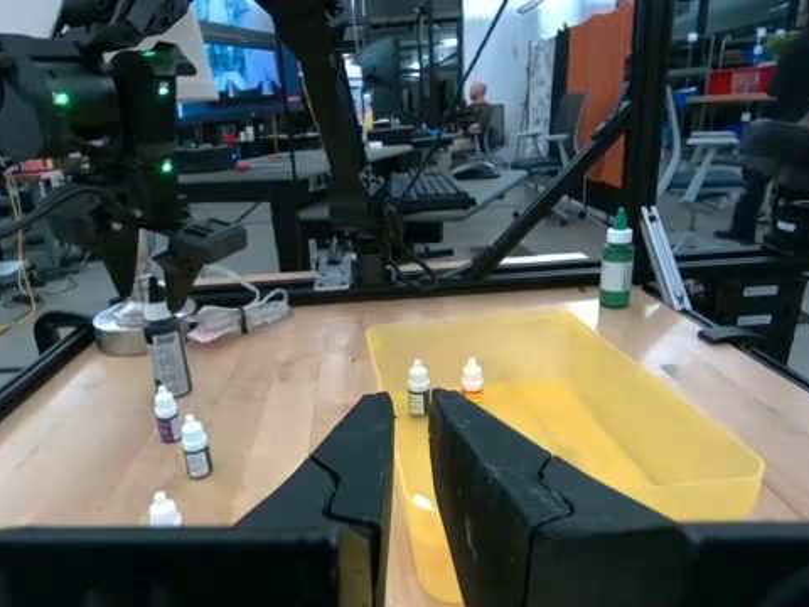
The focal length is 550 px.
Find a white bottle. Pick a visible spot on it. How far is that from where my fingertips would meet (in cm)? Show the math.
Where the fingertips would meet: at (404, 404), depth ≈ 11.0 cm
White bottle: at (198, 447), depth ≈ 40.2 cm
Ahead = object depth − fingertip depth = 40.2 − 11.0 = 29.2 cm
Right of the fingertips ≈ -12.5 cm
Down from the fingertips ≈ 8.3 cm
Total distance = √(ahead² + right² + down²) = √(29.2² + (-12.5)² + 8.3²) = 32.8 cm
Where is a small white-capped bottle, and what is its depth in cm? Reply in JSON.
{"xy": [418, 373], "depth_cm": 46.7}
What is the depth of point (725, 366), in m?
0.514
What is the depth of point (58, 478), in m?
0.425
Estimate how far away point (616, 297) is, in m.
0.667
